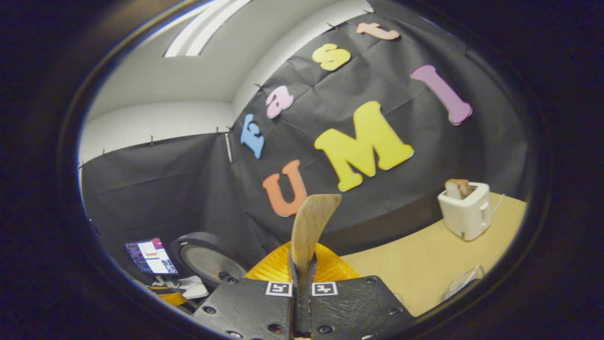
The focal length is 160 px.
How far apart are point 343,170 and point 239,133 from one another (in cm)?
96.9

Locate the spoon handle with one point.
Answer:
[310, 227]

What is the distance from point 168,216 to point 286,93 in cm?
127.1

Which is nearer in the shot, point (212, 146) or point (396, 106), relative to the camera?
point (396, 106)

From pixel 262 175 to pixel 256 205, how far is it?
24.6cm

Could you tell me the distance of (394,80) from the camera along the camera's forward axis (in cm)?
46.6

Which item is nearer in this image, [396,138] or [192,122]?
[396,138]

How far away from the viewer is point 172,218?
0.783 meters

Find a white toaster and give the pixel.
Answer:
(465, 210)

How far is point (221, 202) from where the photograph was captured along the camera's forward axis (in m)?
1.045

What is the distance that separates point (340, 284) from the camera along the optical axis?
62 millimetres

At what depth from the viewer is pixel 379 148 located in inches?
22.18

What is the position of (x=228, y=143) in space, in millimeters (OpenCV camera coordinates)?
(-705, -301, 1370)

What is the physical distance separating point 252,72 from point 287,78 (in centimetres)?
156.9

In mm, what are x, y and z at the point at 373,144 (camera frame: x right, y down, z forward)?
(287, -123, 577)

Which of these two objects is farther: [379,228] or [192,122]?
[192,122]

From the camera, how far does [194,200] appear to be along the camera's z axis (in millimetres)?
938

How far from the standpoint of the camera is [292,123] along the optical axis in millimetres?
855

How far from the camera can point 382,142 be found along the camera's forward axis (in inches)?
21.65
